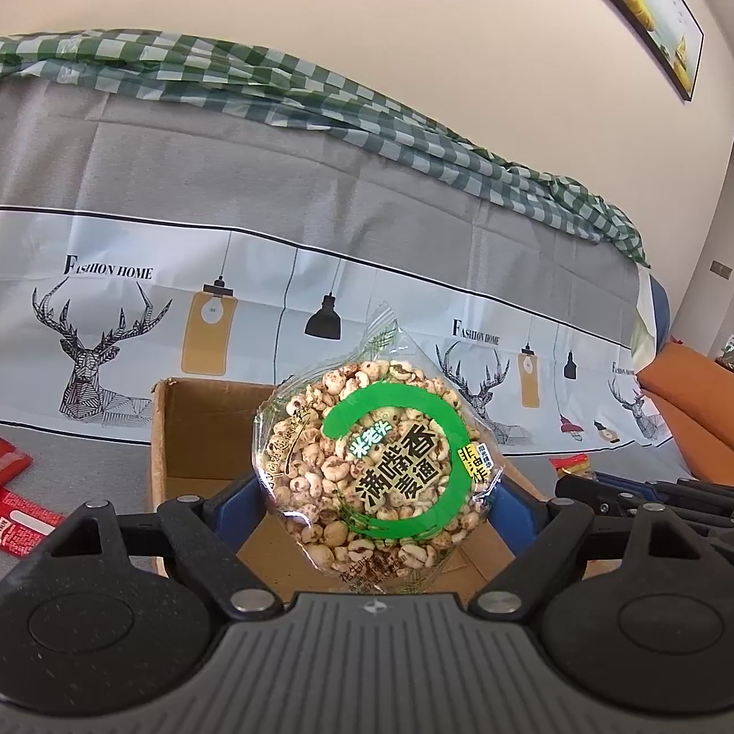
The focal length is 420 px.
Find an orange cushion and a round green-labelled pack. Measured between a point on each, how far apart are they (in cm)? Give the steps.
Orange cushion: at (701, 388), depth ≈ 97.8 cm
Round green-labelled pack: at (375, 464), depth ≈ 12.5 cm
Offset in the image plane ≈ 95.8 cm
Depth offset = 97.8 - 12.5 = 85.3 cm
Total distance = √(offset in the image plane² + depth offset²) = √(95.8² + 85.3²) = 128.3 cm
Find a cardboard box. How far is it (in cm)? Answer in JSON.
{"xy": [202, 419], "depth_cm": 31.6}
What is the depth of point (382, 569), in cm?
12.3
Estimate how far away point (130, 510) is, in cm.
31.0
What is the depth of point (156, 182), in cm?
43.9
